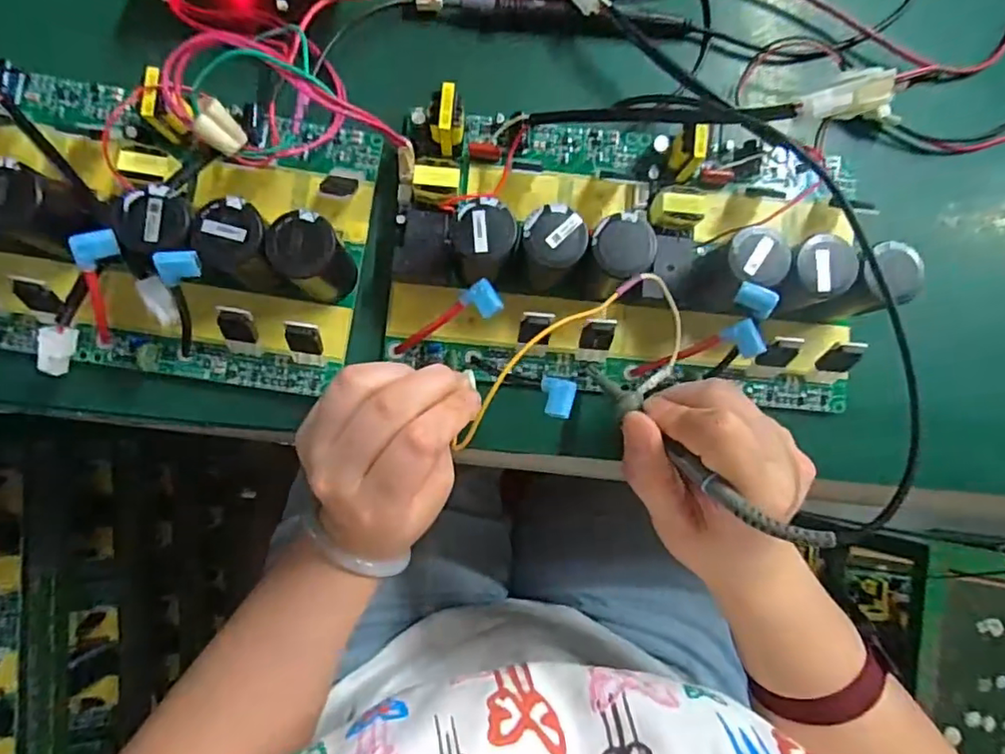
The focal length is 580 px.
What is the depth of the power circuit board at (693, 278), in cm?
27.8
